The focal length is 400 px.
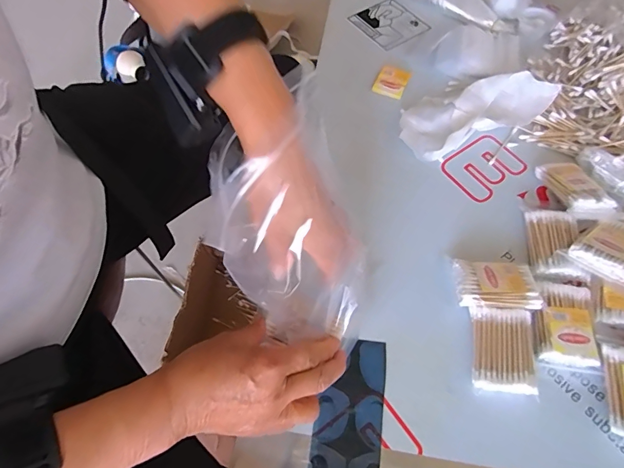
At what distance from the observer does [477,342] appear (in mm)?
376

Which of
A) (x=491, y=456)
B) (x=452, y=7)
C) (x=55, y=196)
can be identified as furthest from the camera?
(x=452, y=7)

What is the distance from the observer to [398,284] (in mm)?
406

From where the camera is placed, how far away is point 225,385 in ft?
0.937

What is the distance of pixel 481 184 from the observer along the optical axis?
470 millimetres

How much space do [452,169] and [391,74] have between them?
16.2cm

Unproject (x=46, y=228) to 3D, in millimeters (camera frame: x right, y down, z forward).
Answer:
(-189, -4, 283)

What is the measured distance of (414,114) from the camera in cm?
50.3

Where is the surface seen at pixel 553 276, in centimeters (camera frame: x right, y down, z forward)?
(24.4, 4.3, 39.9)

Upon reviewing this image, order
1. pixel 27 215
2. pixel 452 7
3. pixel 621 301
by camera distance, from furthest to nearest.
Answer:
pixel 452 7 → pixel 621 301 → pixel 27 215

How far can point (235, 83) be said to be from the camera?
0.246m

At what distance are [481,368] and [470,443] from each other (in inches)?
2.51

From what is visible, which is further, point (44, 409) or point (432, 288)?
point (432, 288)

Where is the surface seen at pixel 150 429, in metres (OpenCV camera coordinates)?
(-0.108, 0.131, 0.266)

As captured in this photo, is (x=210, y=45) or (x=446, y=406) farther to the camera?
(x=446, y=406)

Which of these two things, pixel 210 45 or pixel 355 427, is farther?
pixel 355 427

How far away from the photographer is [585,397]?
1.191 feet

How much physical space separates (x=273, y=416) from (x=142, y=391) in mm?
98

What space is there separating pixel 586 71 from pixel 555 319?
0.339m

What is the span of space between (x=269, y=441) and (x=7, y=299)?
0.224 meters

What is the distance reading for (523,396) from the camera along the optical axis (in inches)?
14.15

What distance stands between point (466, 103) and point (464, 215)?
14.9 centimetres

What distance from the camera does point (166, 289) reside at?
88.1 cm
